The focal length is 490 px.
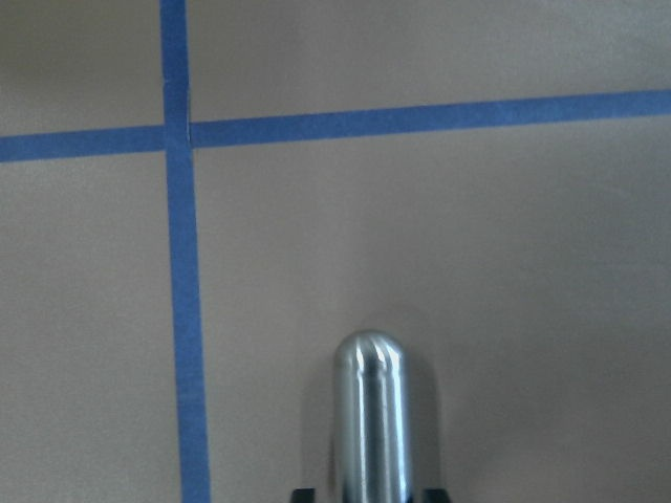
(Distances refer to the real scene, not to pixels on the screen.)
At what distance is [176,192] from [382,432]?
0.109m

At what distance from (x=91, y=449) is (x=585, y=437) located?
169 millimetres

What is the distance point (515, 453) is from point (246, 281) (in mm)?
110

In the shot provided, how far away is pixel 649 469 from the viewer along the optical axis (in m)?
0.165

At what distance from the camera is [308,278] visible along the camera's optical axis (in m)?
0.172

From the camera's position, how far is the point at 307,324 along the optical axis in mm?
170

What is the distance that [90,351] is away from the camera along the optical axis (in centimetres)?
17.0

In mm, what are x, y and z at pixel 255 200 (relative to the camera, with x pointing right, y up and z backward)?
(-29, 19, -175)

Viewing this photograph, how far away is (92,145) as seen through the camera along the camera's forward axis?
0.177 m

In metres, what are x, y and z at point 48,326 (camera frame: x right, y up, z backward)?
(-0.101, -0.025, -0.171)

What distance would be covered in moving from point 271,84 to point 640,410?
0.174 metres

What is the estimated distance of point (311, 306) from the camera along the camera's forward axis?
17.0 centimetres

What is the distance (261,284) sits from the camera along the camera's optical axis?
172mm

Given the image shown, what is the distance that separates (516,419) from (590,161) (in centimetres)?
9.5

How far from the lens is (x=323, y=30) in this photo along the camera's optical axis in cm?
18.0

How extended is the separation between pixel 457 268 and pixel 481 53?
0.080 meters

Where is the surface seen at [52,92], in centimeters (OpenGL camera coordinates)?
(-10.4, 6.0, -17.9)

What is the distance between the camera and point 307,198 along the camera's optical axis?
175mm
